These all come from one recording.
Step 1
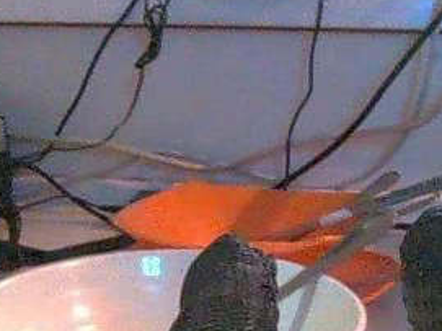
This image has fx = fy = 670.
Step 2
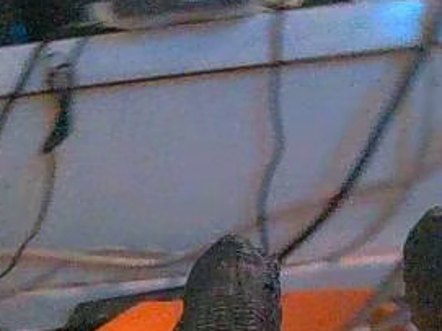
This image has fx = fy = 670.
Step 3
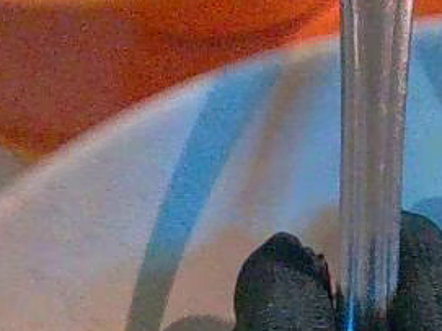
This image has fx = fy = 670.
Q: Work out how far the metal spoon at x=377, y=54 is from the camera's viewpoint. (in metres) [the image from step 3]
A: Around 0.074 meters.
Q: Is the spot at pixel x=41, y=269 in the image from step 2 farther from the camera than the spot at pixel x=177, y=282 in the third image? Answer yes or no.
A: Yes.
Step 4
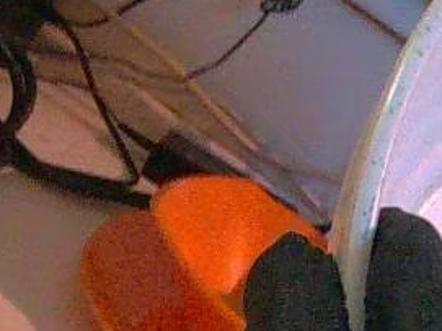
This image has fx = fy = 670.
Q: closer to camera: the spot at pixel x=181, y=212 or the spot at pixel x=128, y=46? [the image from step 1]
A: The spot at pixel x=181, y=212.
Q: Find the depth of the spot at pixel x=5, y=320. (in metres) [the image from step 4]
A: Around 0.299 meters.
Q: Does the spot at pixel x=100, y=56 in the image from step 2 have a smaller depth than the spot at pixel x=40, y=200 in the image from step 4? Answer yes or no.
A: No.
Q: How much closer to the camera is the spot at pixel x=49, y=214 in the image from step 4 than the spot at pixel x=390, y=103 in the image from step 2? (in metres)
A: 0.071 meters.
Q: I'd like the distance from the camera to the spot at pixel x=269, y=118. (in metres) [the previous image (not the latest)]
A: Around 0.111 meters.
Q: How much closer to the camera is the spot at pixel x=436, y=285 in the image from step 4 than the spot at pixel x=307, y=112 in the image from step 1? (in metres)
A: 0.594 meters.
